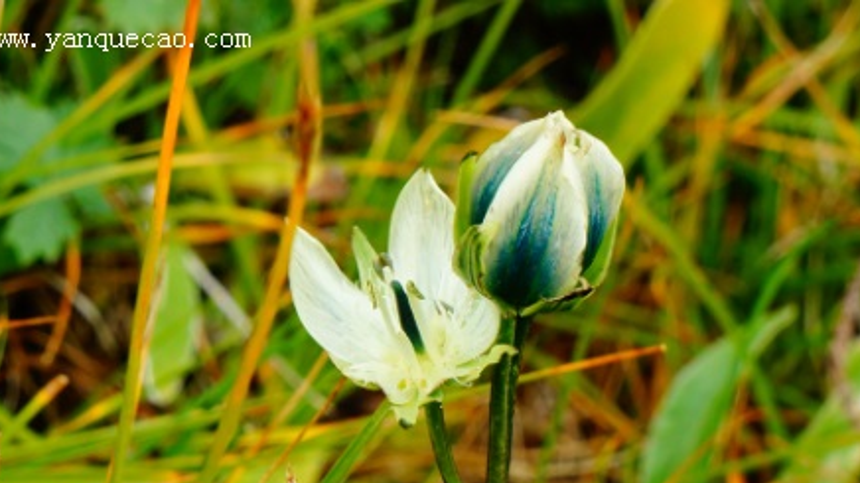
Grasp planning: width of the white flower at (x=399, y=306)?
17 mm
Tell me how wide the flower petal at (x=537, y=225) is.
8 mm
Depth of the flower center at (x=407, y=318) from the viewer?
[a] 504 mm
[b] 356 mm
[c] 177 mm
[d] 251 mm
c
